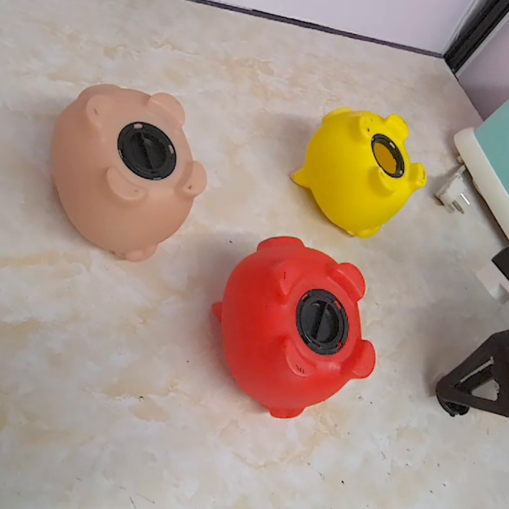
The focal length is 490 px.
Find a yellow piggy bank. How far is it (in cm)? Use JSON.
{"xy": [363, 178], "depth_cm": 46.0}
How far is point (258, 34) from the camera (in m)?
0.654
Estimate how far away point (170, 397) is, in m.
0.363
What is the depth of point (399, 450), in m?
0.422
